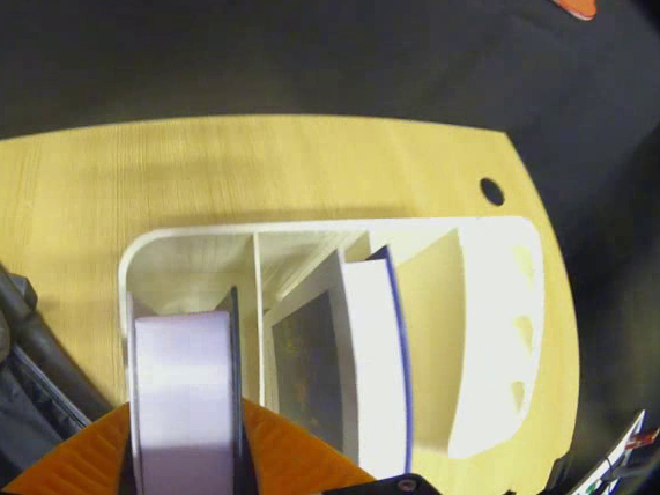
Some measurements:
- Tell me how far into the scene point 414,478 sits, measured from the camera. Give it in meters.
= 0.080
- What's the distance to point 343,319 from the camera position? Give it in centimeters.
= 18.5
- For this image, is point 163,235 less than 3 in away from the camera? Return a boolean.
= false
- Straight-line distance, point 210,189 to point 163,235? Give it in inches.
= 9.8
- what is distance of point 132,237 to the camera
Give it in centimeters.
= 38.8
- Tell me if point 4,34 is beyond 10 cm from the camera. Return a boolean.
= true
